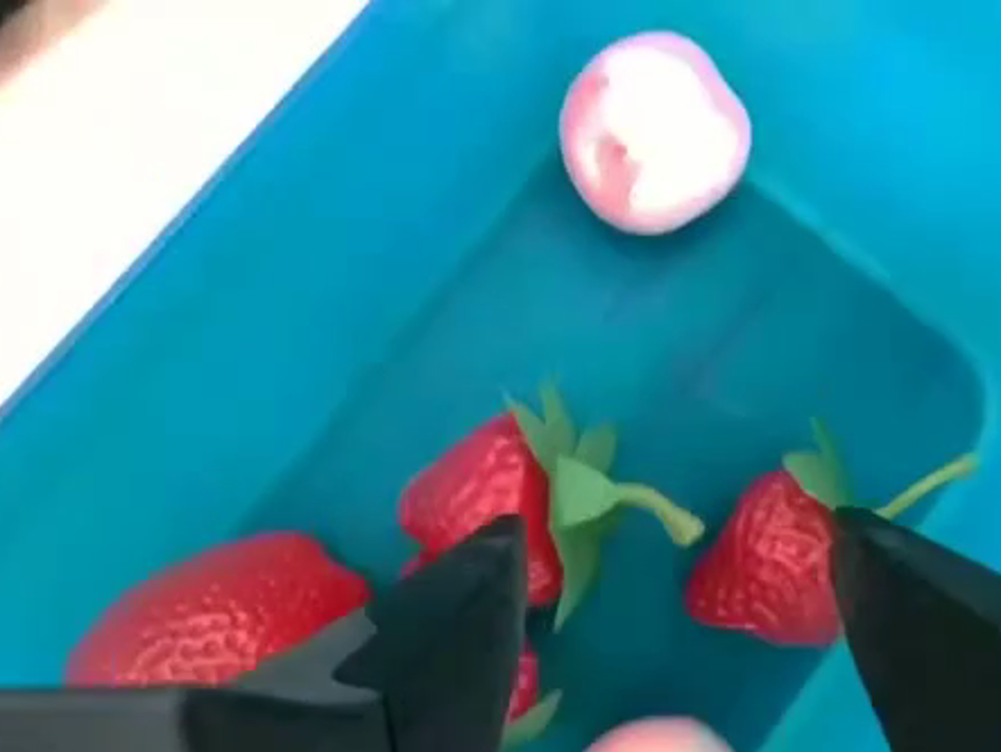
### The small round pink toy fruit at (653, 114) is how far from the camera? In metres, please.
0.121m

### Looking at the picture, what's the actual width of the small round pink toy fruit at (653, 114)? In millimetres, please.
31mm

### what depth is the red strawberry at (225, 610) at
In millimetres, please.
108mm

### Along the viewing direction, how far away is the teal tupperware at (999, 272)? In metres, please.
0.131m

